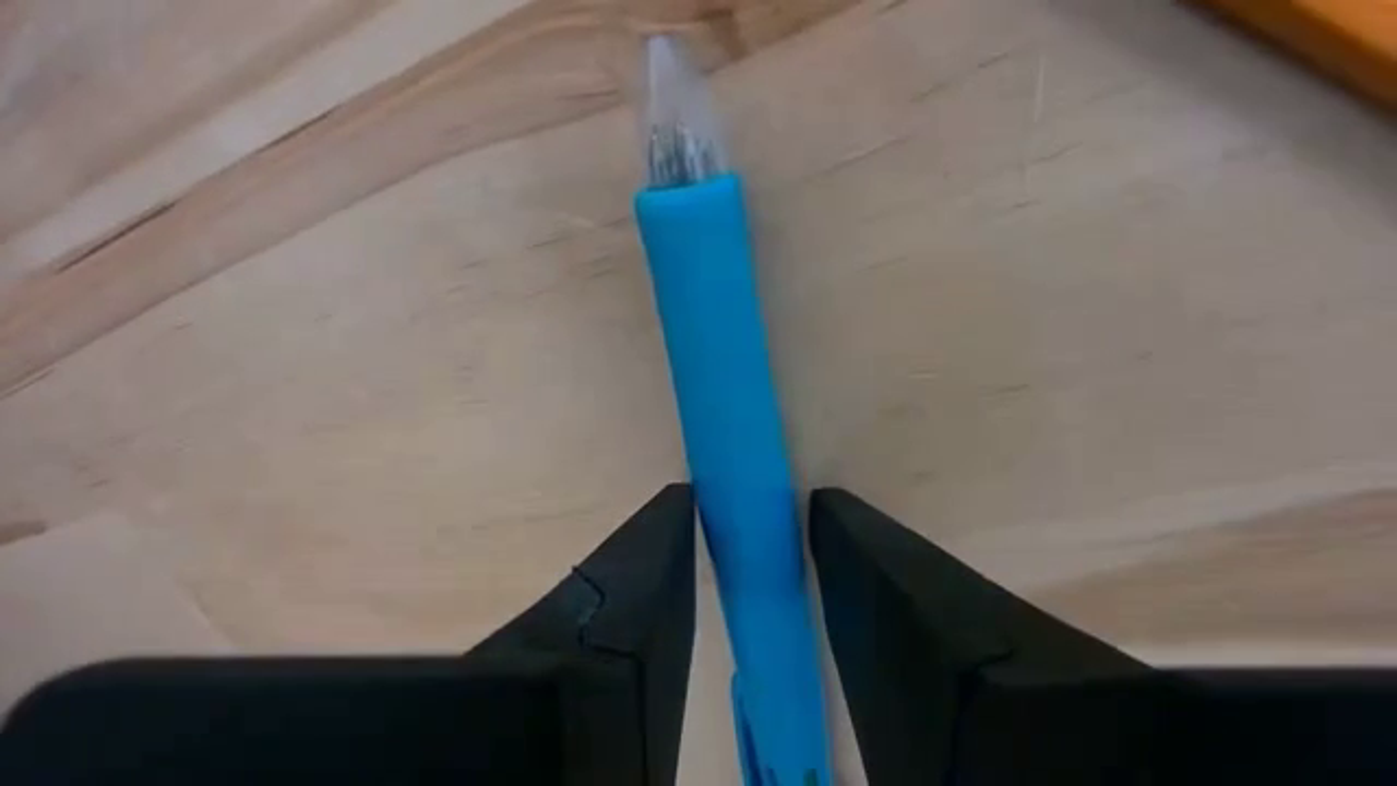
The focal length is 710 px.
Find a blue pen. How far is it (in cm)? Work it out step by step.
Position in the image: (727, 457)
Opposite edges: (681, 421), (778, 404)
Apparent size = √((778 - 681)² + (421 - 404)²) = 98 px
True size ≈ 1.3 cm
Distance from the camera = focal length · true size / apparent size = 710 · 1.3 / 98 = 9.4 cm
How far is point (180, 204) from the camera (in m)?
0.101
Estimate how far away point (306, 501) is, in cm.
12.5
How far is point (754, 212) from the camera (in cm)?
8.7
